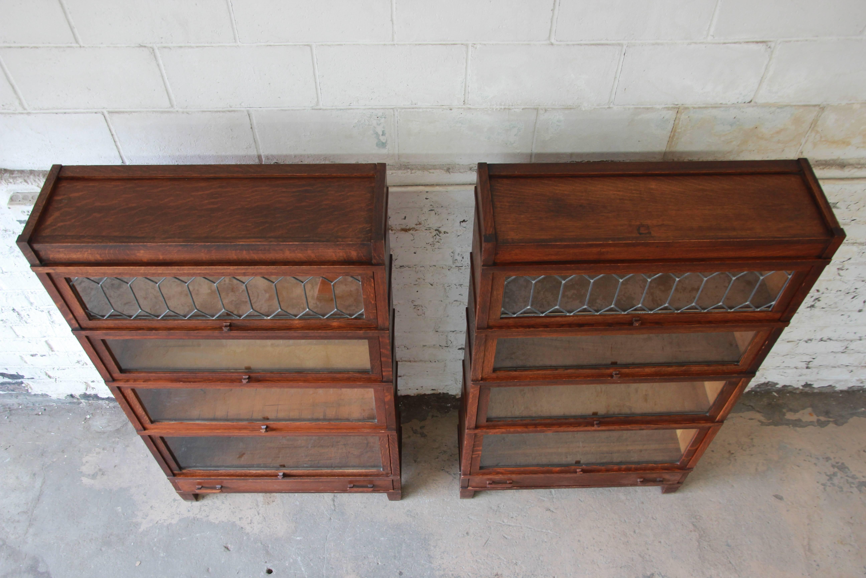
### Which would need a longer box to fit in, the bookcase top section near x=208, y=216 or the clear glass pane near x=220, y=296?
bookcase top section

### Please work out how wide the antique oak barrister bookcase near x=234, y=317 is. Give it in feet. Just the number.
3.1

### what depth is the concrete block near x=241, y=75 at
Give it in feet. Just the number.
5.6

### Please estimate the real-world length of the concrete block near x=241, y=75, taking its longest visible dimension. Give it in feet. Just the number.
1.3

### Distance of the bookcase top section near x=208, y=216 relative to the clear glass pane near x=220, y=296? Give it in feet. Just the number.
0.7

